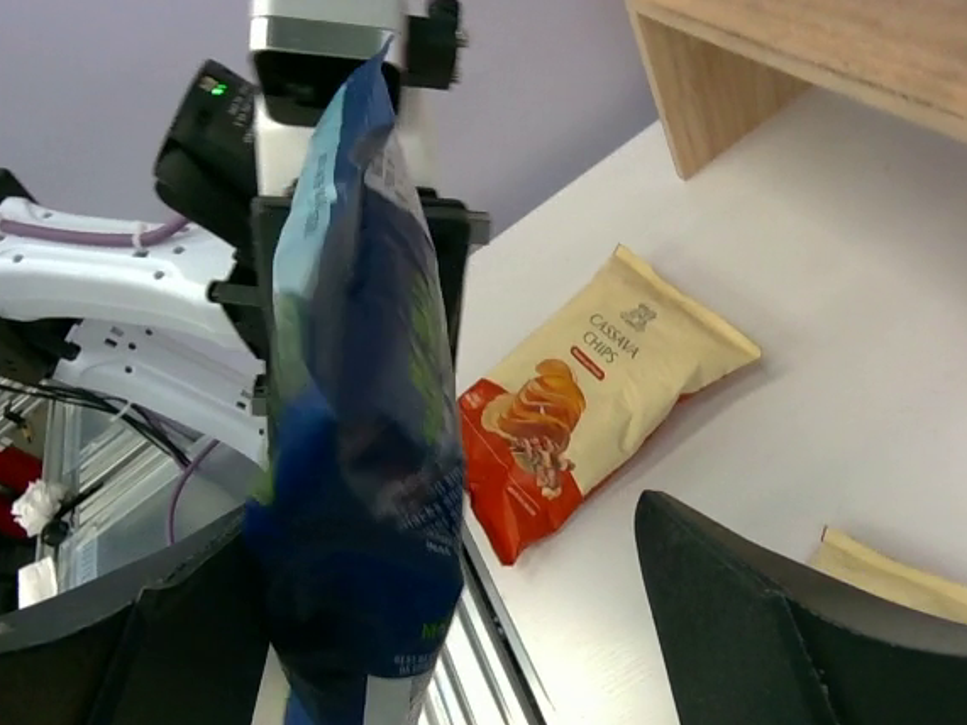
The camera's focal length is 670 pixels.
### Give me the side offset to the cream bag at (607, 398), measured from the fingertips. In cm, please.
right: 12.3 cm

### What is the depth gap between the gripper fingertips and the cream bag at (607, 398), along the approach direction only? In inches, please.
roughly 11.8 in

